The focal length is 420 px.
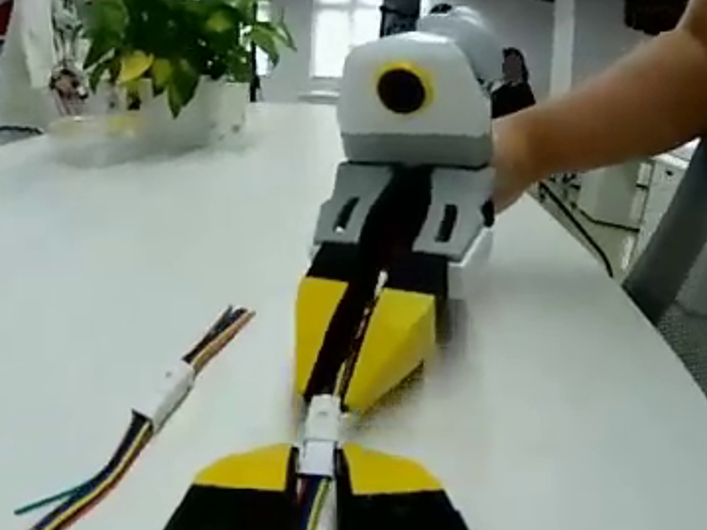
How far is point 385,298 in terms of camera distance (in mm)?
155

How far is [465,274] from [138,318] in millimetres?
170

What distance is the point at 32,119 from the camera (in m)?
1.030

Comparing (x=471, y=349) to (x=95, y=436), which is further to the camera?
(x=471, y=349)

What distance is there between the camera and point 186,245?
0.971 feet

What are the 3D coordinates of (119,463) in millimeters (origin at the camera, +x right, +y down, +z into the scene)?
(-82, 72, 119)

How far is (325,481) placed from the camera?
11.9 centimetres

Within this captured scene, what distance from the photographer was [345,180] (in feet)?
0.696

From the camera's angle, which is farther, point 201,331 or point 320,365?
point 201,331

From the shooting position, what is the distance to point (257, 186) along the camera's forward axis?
1.489 feet

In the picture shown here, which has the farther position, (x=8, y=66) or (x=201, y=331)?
(x=8, y=66)

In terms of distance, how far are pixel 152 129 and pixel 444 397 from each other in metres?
0.599

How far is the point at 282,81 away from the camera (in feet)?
17.396

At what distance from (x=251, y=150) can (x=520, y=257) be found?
48.4 centimetres

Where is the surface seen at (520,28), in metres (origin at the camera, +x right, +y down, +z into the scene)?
(2.409, -3.262, 4.794)

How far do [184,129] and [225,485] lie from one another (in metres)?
0.640

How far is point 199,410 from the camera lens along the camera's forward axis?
0.154 m
